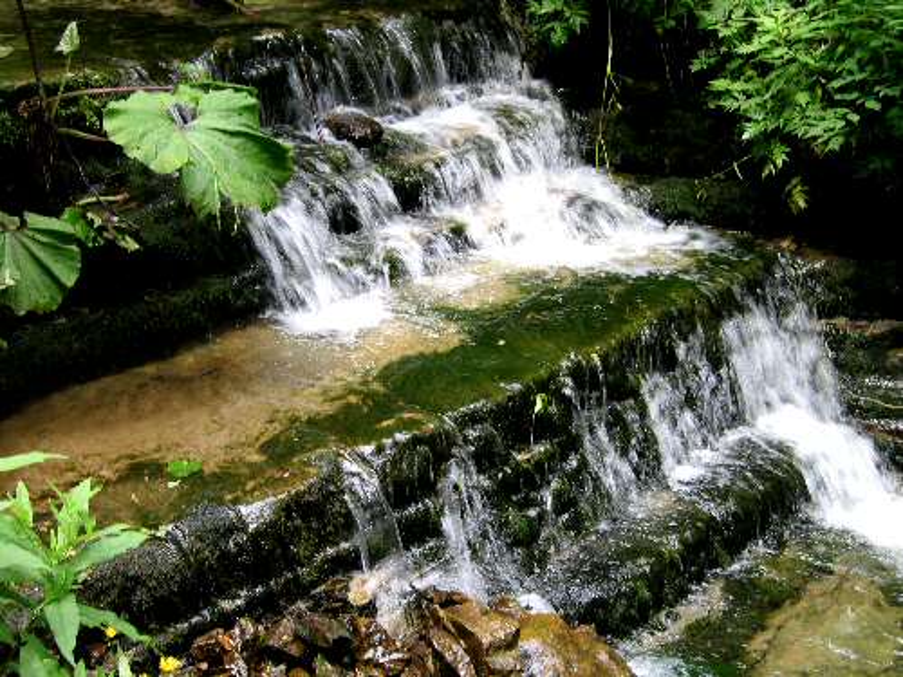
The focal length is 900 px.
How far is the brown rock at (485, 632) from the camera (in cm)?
395.5
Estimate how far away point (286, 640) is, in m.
3.73
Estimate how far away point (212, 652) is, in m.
3.75
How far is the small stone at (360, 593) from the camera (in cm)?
415.6
